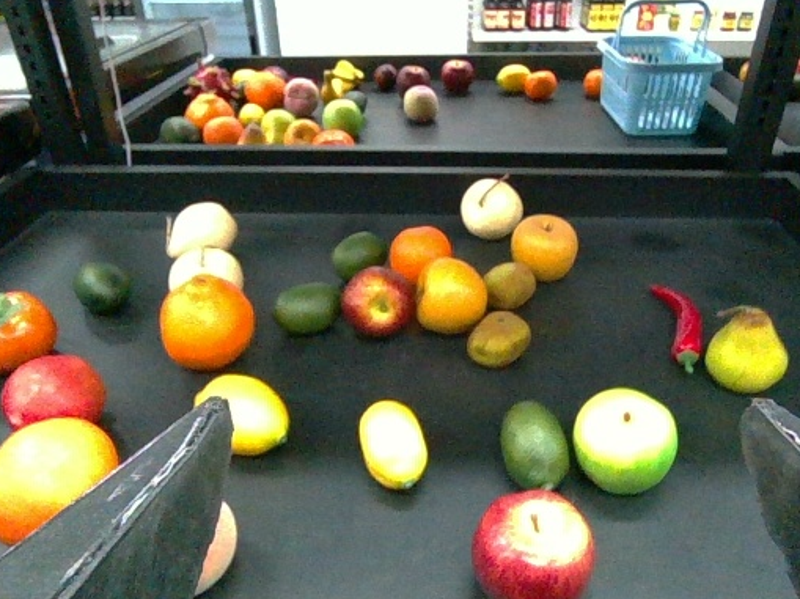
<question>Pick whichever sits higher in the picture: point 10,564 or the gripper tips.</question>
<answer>In the picture, the gripper tips appear higher than point 10,564.</answer>
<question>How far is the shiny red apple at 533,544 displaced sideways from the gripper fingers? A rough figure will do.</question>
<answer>63 mm right, approximately.</answer>
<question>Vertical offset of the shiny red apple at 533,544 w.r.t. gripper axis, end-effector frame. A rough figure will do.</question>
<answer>Just 307 mm down.</answer>
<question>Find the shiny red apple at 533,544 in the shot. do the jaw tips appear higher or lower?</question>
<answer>In the shot, the jaw tips appear higher than the shiny red apple at 533,544.</answer>
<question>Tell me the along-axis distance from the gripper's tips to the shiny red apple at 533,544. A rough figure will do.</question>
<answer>209 mm along the approach axis.</answer>
